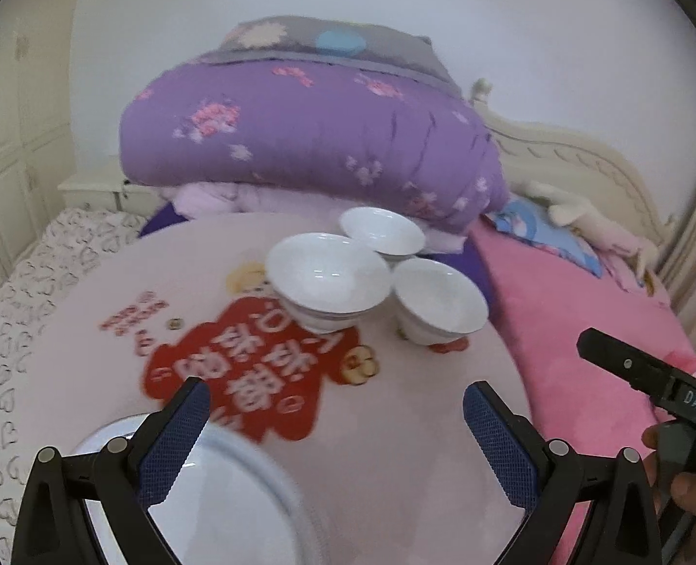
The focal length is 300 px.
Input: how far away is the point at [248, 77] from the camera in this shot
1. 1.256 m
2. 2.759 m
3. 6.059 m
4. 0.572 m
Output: 4
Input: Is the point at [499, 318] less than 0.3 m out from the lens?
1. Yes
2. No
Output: 2
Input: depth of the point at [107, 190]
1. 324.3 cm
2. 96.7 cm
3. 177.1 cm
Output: 2
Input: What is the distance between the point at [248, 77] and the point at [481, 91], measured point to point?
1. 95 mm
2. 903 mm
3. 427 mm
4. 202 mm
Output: 2
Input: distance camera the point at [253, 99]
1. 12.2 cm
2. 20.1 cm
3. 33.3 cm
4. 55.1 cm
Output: 4
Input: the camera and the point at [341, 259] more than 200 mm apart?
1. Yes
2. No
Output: 1
